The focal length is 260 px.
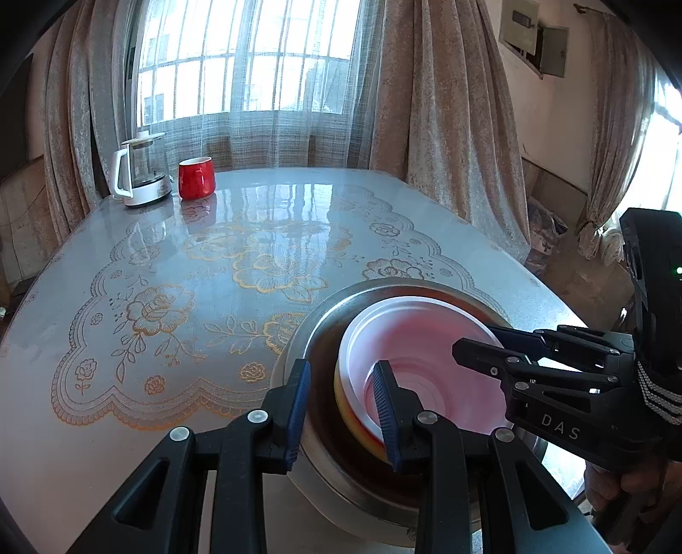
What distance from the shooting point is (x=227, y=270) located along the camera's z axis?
315 millimetres

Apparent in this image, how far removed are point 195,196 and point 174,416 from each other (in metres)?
0.495

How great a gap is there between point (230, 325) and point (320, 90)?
1057 mm

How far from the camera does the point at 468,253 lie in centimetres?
44.4

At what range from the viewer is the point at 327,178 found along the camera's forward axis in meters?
0.698

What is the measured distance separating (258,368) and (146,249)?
0.302 meters

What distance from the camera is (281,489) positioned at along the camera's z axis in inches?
5.50

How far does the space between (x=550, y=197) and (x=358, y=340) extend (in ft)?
7.794

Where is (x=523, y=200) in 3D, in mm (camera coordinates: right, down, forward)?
(1008, -532, 1101)

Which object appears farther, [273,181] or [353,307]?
[273,181]

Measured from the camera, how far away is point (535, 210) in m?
1.535

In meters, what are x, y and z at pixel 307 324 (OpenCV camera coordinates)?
(-0.020, 0.017, 0.162)

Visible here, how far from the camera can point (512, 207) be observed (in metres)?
1.149

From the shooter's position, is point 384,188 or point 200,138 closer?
point 384,188

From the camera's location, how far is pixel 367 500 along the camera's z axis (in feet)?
0.282

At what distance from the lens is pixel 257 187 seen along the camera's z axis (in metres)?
0.582

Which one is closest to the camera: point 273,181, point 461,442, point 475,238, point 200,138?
point 461,442

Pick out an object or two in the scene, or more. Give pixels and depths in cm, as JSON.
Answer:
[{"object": "wide round stainless-steel basin", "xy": [324, 315], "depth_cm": 16.8}, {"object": "glossy grey desk", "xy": [213, 264], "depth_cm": 32.3}]
